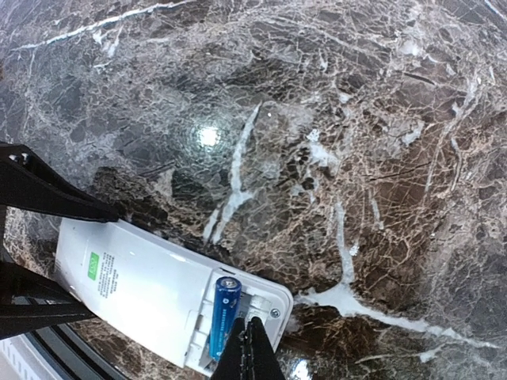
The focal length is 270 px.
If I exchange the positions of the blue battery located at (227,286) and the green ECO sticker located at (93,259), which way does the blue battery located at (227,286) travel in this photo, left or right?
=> Left
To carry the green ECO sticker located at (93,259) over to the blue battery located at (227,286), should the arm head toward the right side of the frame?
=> Yes
